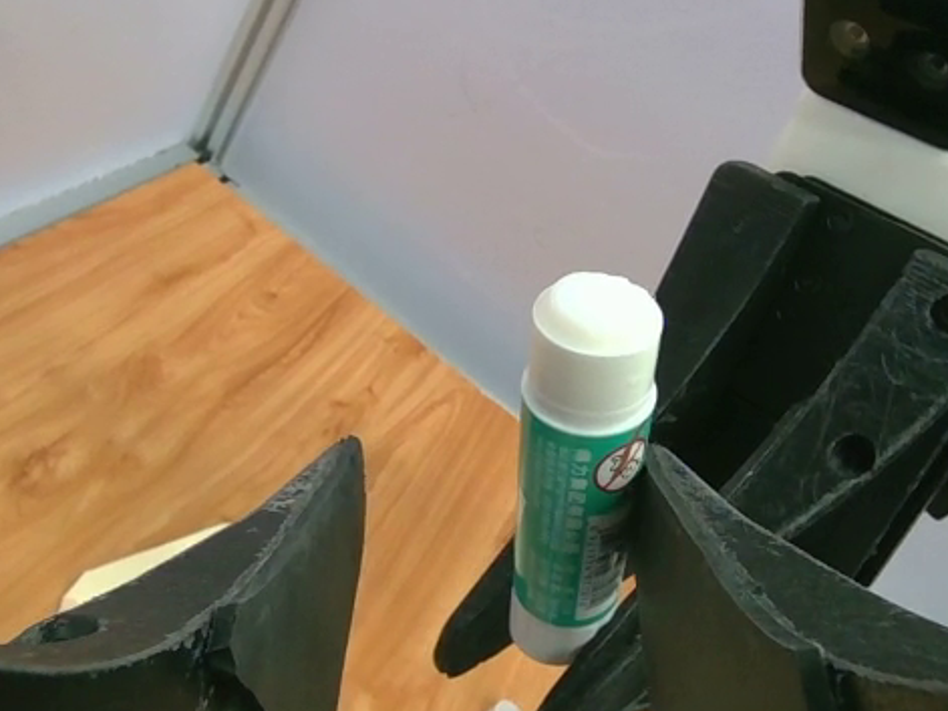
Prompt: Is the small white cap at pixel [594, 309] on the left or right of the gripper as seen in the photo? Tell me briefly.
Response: For the small white cap at pixel [594, 309], it's right.

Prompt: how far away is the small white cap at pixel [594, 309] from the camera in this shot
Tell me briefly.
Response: Looks like 0.118 m.

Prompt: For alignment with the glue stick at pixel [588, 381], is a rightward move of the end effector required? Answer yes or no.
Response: Yes.

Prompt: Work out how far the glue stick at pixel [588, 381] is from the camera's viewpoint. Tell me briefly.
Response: Roughly 0.117 m.

